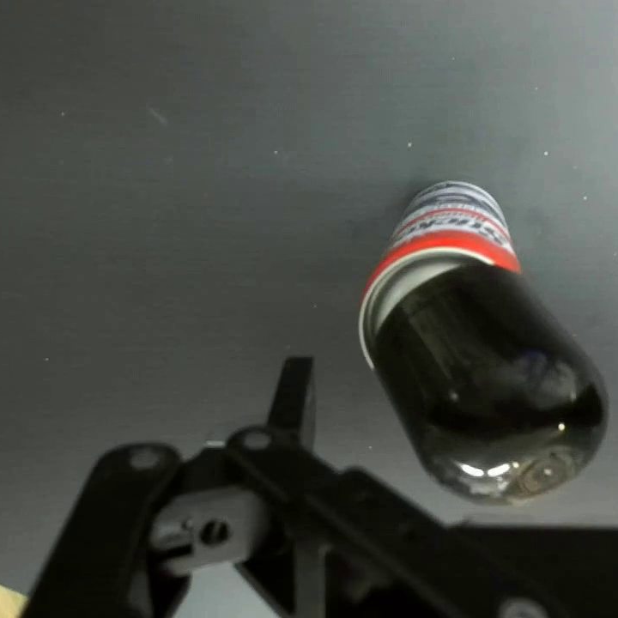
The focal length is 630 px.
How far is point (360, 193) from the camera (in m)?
0.322
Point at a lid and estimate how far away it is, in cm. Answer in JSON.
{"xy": [494, 369], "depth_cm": 14.4}
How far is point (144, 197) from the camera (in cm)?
33.9
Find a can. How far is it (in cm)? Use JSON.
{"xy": [449, 227], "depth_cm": 20.4}
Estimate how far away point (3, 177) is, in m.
0.347
